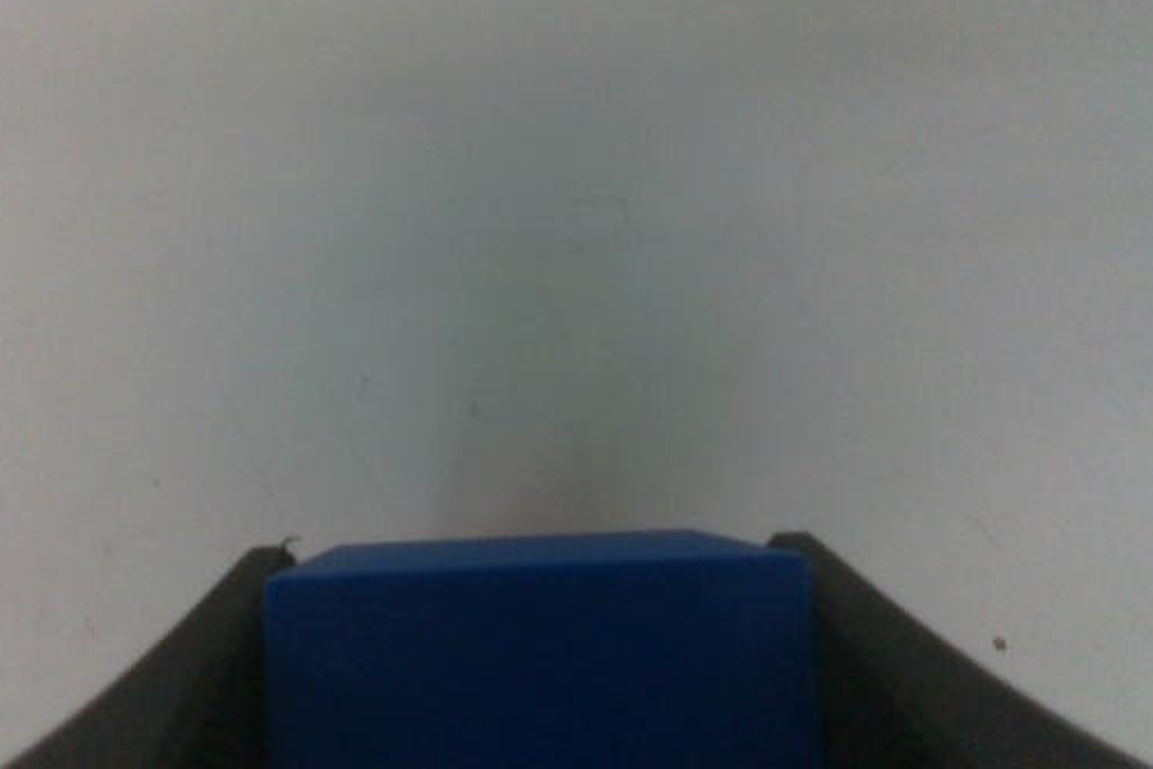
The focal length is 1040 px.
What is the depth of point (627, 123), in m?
0.300
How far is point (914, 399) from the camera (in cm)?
29.1
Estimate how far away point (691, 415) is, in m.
0.284
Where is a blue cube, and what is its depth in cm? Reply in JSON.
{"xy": [553, 650], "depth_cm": 10.0}
